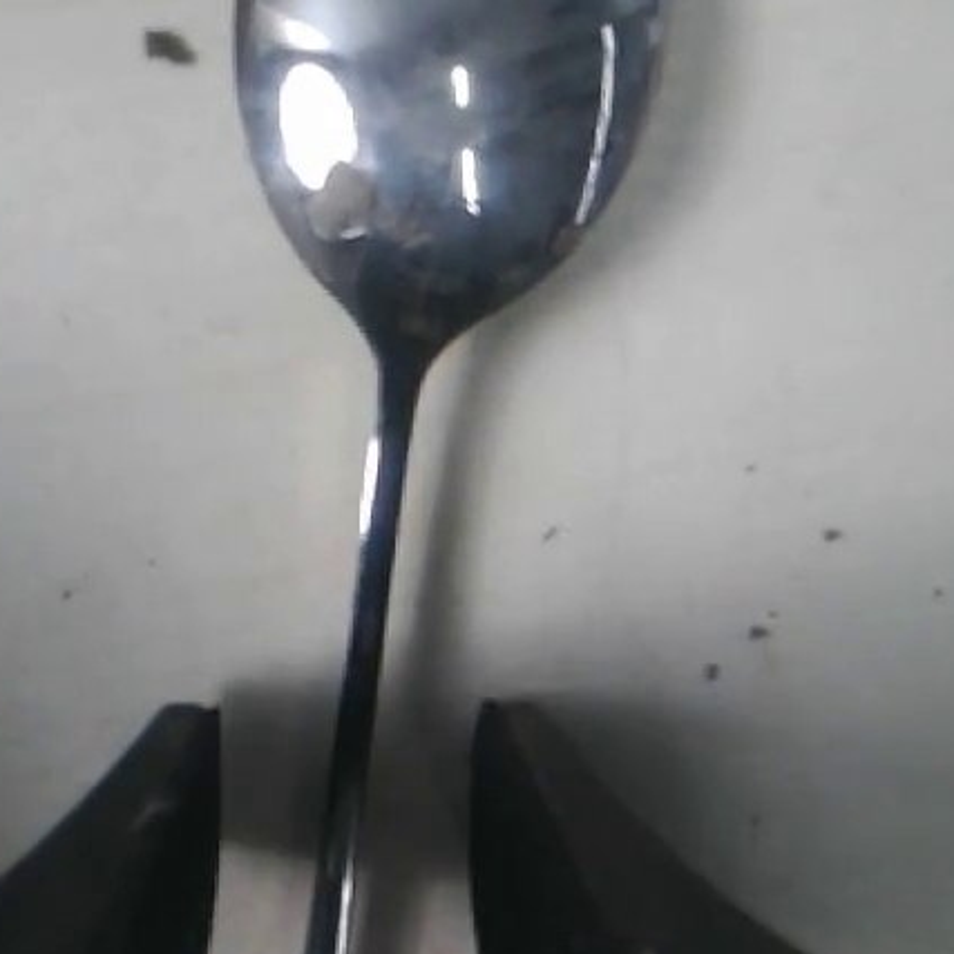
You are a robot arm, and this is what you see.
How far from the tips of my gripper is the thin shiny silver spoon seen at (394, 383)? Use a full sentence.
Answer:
The distance separating the thin shiny silver spoon seen at (394, 383) from the fingertips is 0.045 m.
